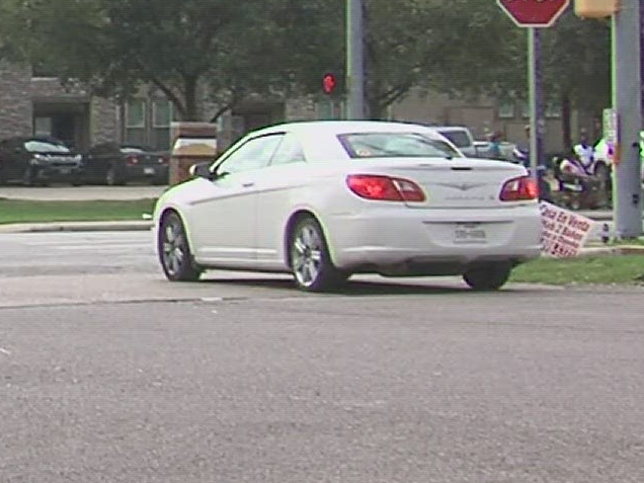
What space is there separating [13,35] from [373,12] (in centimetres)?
1676

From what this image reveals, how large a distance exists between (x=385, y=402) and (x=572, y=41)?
3294cm

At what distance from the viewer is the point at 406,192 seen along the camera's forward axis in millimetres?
14915

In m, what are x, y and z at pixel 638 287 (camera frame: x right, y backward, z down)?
(2.71, -16.18, 0.39)

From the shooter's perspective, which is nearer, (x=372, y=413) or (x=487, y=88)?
(x=372, y=413)

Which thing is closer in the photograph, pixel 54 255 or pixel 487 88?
pixel 54 255

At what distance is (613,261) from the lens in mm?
17508

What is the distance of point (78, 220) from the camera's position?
32593 mm

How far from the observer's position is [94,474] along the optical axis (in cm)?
694

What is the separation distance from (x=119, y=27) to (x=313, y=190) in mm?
31736

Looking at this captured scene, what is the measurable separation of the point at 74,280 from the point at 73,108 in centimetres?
4971

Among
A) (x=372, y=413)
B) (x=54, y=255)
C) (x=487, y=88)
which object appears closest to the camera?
(x=372, y=413)

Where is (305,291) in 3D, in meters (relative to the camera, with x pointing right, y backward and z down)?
(-0.15, -15.42, 0.42)

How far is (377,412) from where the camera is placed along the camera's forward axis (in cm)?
843

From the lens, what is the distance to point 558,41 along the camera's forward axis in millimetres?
41411

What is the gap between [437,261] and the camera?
15.1m

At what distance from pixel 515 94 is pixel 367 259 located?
48.3 meters

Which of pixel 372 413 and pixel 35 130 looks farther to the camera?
pixel 35 130

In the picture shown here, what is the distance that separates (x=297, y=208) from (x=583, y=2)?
5963 mm

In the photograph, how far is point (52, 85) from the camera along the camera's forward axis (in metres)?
64.5

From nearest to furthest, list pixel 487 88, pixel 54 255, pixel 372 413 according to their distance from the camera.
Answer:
pixel 372 413
pixel 54 255
pixel 487 88

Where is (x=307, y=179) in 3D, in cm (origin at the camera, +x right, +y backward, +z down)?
(-13, -1538, -52)

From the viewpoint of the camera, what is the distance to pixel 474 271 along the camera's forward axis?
1567 cm
